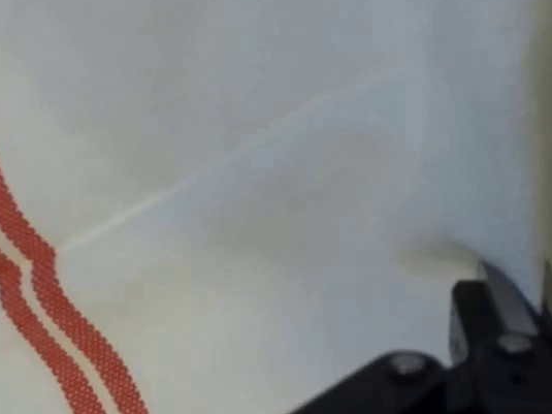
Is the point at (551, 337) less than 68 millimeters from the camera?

no

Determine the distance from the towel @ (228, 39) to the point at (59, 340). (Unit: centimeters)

That's roughly 11.3 centimeters.

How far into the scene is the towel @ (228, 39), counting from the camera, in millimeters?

215 millimeters from the camera.

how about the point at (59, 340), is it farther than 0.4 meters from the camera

no

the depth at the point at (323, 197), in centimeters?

Roughly 21.6 centimeters.

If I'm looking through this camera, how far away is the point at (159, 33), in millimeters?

It's roughly 220 millimeters from the lens.

